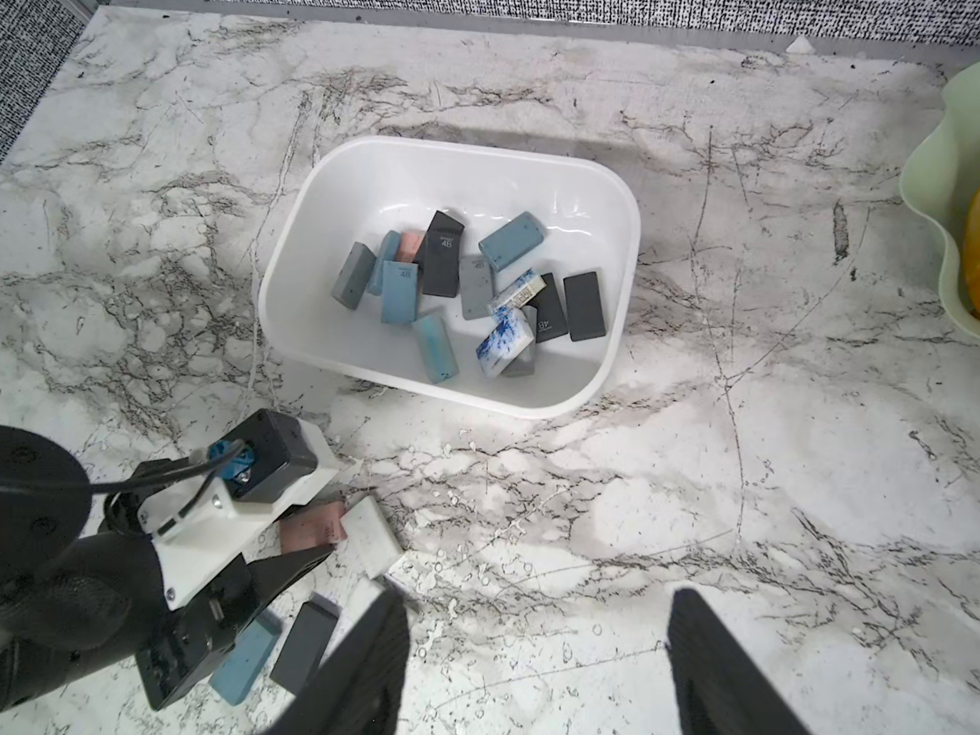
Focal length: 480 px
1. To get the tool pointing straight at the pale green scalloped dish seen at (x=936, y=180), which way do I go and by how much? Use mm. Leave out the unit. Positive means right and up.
(244, 43)
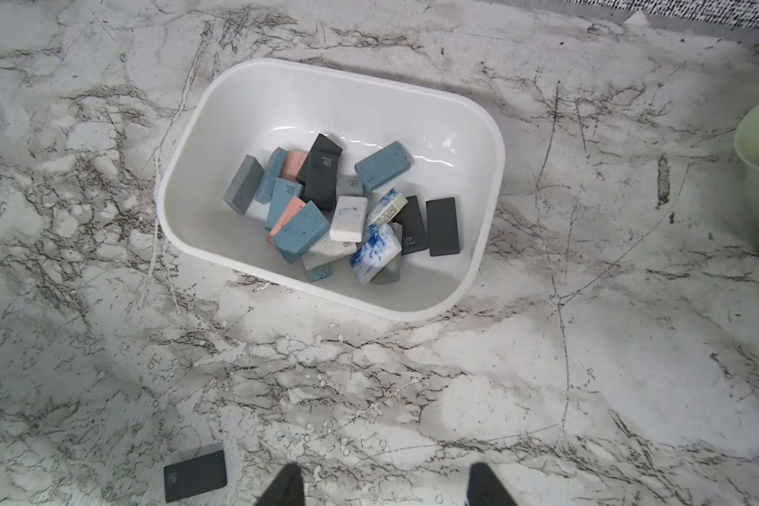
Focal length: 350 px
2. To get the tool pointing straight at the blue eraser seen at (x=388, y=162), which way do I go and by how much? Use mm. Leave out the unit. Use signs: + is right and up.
(-2, 42)
